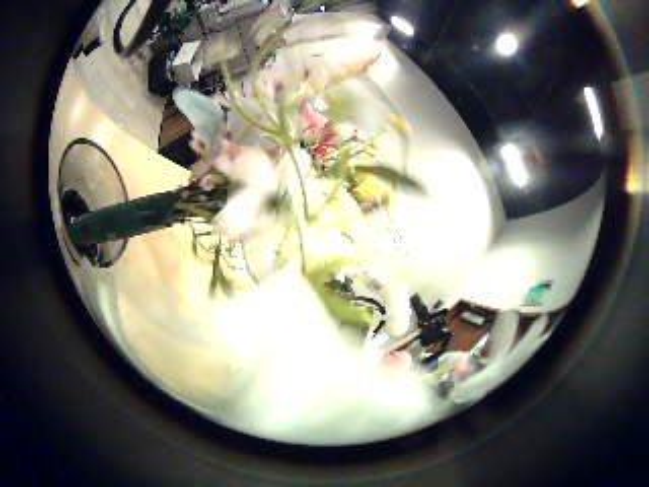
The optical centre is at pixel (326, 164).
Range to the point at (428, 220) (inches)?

approx. 50.3 inches

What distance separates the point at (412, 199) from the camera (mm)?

approx. 1346 millimetres

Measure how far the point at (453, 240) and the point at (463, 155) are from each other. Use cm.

approx. 105.0 centimetres

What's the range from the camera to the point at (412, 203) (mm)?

approx. 1330 millimetres

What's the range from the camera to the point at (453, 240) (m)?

approx. 1.199 metres

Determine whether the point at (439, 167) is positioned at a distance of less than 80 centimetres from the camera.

no

